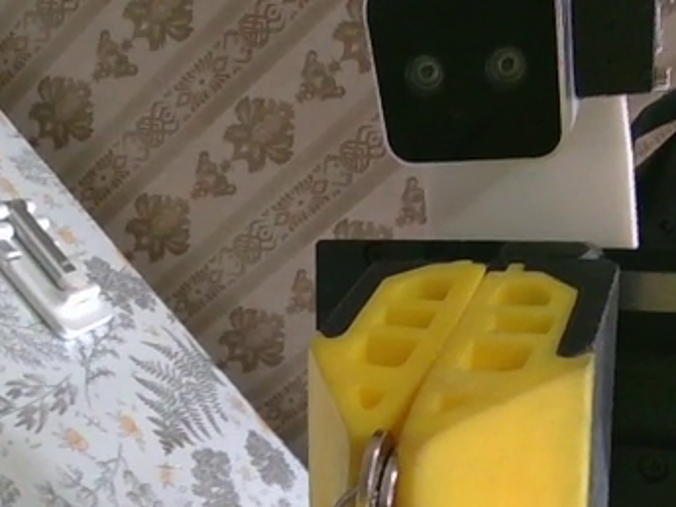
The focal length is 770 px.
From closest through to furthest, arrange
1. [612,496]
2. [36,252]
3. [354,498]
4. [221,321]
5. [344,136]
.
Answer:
[354,498] < [612,496] < [36,252] < [344,136] < [221,321]

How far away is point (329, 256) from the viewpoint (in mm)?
193

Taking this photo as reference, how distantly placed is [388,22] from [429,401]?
94 millimetres

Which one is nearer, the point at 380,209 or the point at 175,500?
the point at 175,500

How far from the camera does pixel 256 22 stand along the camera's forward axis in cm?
70.1

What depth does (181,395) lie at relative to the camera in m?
0.62

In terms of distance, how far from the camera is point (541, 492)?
115mm

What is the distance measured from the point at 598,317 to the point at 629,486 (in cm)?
5.4

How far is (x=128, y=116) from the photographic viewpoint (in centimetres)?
73.8

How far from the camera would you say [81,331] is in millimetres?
557

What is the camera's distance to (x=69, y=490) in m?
0.45

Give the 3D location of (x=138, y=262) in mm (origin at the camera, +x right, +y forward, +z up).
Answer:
(-196, 759, -10)

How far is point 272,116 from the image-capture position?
71.1 cm

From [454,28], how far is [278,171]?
0.56 meters

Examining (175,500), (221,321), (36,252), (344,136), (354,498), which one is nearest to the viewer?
(354,498)

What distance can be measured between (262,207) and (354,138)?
0.353ft

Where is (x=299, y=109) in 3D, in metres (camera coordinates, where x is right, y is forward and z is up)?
(-0.034, 0.705, 0.128)

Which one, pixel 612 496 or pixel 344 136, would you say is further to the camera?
pixel 344 136

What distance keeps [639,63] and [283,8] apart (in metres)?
0.57

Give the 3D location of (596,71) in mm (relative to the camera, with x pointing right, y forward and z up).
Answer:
(54, 165, 38)

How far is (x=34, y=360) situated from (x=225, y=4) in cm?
36.5

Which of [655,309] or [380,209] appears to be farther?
[380,209]

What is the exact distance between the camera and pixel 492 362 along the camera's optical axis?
127 mm
